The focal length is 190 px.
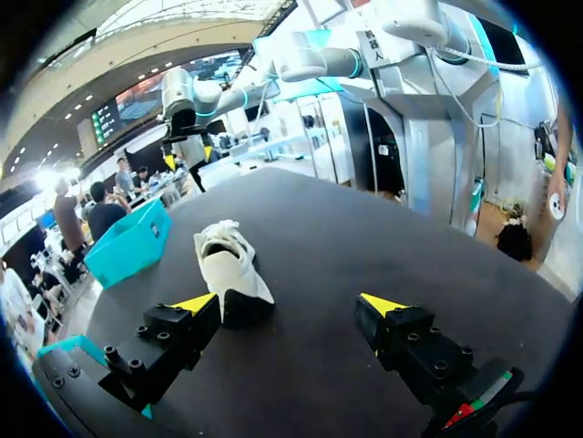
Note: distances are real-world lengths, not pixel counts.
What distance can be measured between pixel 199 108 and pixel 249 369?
2.266 feet

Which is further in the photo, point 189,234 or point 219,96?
point 189,234

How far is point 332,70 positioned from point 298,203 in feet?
1.524

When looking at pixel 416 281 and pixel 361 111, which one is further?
pixel 361 111

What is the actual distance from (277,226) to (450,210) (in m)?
0.677

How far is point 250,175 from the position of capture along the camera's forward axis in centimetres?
112.4

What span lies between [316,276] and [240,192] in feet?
2.143

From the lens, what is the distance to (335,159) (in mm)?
2071

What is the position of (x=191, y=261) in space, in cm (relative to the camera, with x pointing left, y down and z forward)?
(26.0, 10.0, 45.8)

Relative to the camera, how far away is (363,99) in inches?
23.25

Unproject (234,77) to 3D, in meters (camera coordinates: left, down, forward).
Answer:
(1.796, -4.764, 4.761)

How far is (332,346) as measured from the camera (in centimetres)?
20.3

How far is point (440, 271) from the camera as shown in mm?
237

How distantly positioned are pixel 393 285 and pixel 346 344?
11.8cm

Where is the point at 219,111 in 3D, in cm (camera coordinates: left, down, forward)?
(27.3, -43.2, 62.0)

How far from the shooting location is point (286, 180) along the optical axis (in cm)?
83.8

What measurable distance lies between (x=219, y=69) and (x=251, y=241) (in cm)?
670.9

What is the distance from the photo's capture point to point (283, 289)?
12.27 inches

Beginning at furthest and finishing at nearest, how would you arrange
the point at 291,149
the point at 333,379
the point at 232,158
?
the point at 291,149 > the point at 232,158 > the point at 333,379

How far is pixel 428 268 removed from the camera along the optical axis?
252 mm

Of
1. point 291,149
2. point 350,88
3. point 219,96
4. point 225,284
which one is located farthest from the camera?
point 291,149

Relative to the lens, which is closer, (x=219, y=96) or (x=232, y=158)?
(x=219, y=96)

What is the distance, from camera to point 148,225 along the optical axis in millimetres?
517
